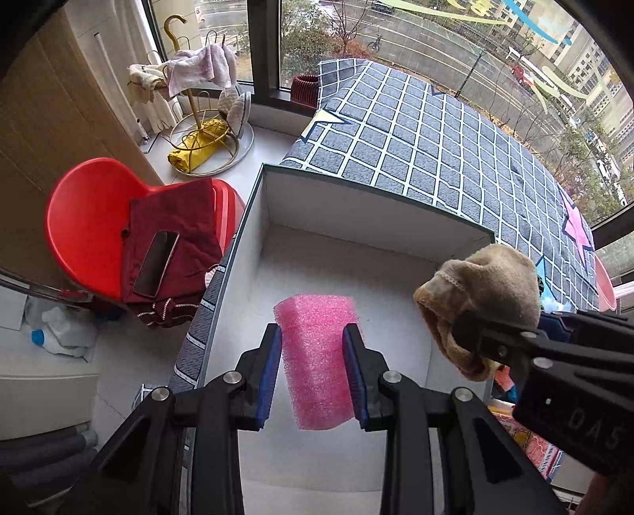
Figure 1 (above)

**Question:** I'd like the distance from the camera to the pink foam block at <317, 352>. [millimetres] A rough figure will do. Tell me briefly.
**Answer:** Roughly 108 millimeters.

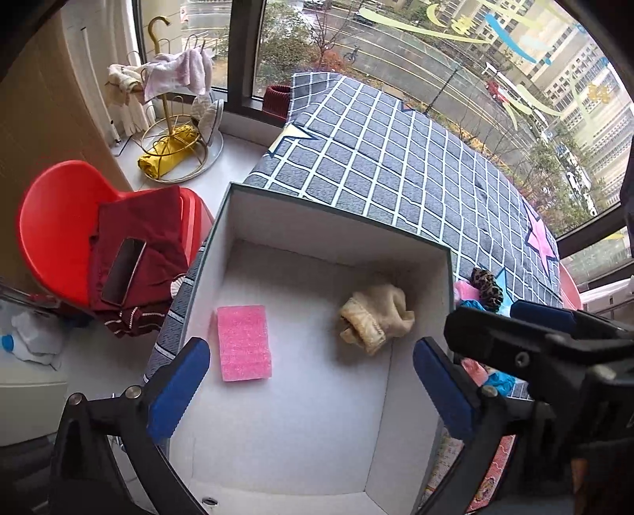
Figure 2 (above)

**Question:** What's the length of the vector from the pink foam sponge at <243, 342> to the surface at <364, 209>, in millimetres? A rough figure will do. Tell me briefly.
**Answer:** It's about 222 millimeters.

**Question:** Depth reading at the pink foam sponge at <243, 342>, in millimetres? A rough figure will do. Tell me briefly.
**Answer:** Roughly 206 millimeters.

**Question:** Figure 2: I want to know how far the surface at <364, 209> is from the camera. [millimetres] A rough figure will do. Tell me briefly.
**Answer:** Close to 310 millimeters.

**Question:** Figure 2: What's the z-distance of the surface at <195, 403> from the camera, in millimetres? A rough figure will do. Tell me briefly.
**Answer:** About 193 millimeters from the camera.

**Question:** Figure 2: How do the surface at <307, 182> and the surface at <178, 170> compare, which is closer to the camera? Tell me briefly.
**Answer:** Should be the surface at <307, 182>.

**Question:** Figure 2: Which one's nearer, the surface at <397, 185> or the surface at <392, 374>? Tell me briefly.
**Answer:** Closer: the surface at <392, 374>

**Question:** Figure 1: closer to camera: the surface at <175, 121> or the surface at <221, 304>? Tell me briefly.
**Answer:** It's the surface at <221, 304>.

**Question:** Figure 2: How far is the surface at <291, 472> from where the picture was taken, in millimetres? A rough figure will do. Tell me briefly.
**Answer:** 191 millimeters.

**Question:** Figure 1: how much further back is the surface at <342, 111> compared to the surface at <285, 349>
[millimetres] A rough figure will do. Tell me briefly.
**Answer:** The gap is 195 millimeters.

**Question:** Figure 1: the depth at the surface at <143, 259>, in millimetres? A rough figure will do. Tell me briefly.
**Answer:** The surface at <143, 259> sits about 462 millimeters away.

